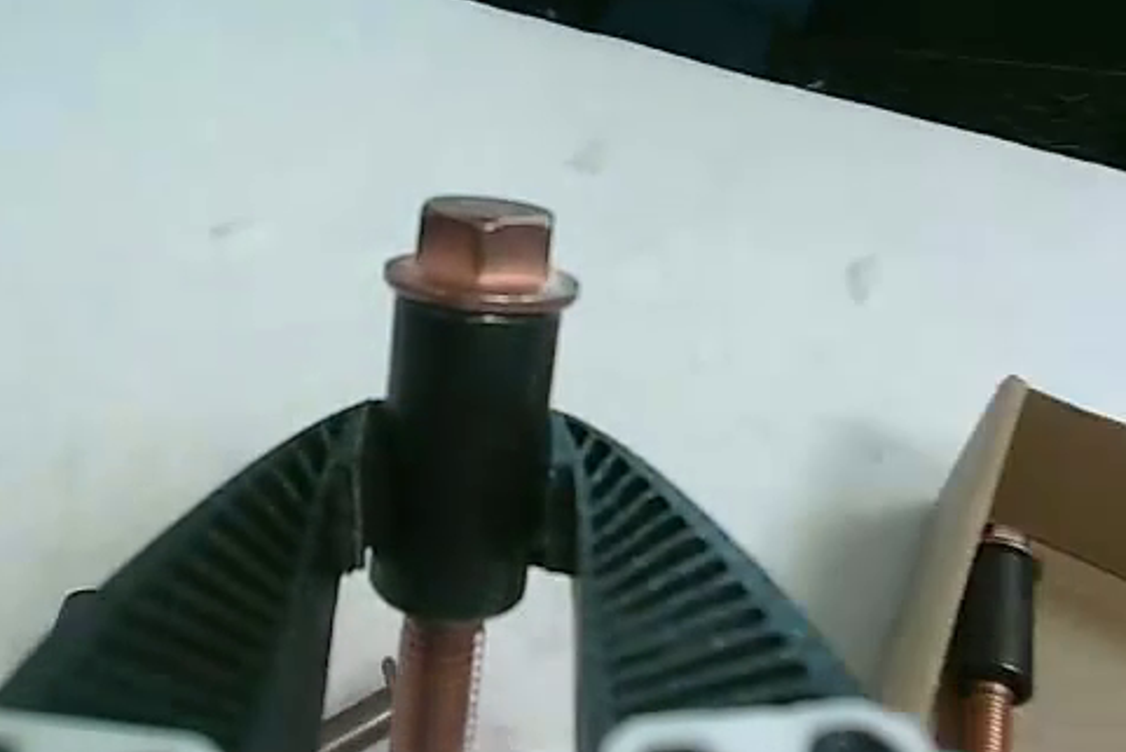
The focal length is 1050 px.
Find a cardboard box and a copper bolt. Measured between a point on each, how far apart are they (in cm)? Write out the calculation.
Cardboard box: pixel (1117, 507), depth ≈ 27.3 cm
Copper bolt: pixel (436, 659), depth ≈ 13.0 cm
Offset across the image ≈ 16.8 cm
Depth offset = 27.3 − 13.0 = 14.3 cm
Total distance = √(offset across the image² + depth offset²) = √(16.8² + 14.3²) = 22.1 cm
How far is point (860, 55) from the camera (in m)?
0.688
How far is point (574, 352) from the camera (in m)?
0.350
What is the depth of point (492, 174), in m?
0.430
